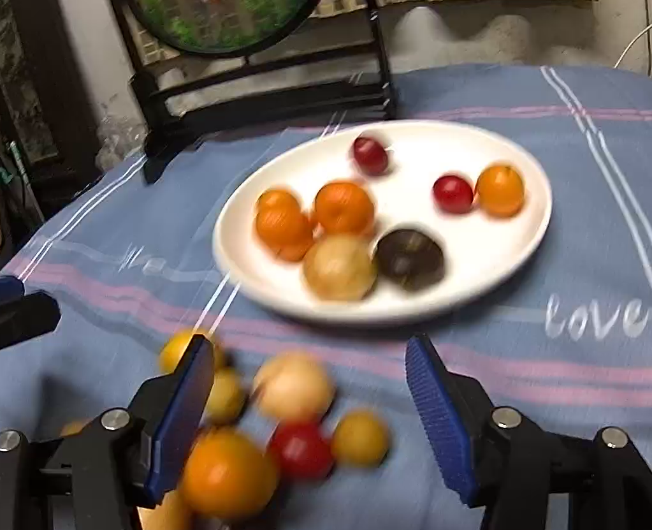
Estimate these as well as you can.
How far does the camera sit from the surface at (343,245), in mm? 235 millimetres
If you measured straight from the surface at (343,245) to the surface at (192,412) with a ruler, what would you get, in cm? 15.9 centimetres
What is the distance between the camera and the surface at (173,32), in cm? 42.6 centimetres
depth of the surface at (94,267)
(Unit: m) 0.354 metres
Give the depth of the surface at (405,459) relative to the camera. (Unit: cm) 16.6 centimetres
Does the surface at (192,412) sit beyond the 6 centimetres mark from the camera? yep
